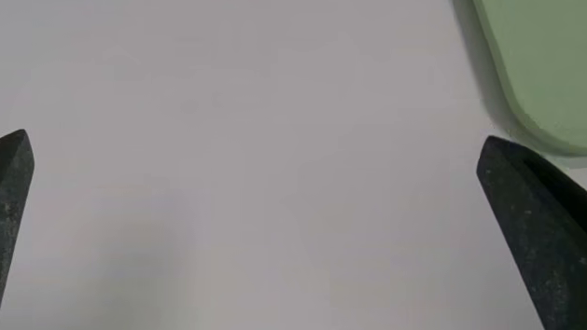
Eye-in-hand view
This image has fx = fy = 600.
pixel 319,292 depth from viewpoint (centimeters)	26.1
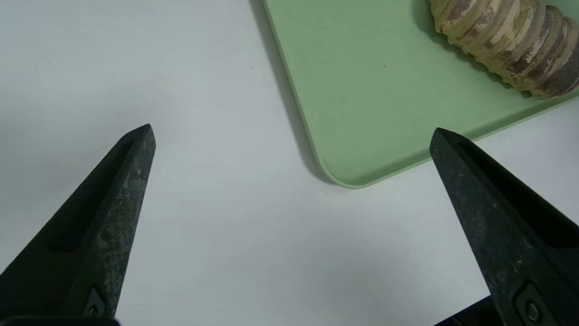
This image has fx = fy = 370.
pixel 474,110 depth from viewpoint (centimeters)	34.3
